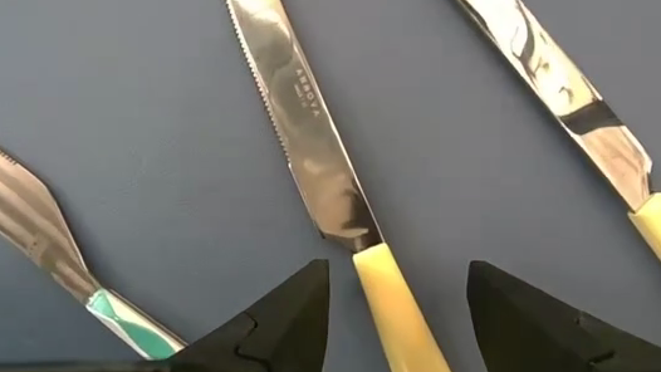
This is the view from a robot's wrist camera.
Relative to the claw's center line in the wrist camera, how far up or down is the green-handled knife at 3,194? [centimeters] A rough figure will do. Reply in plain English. Roughly 2 cm up.
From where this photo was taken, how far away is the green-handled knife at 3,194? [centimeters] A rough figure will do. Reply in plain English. 11 cm from the camera.
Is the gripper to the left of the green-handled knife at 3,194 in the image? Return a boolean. false
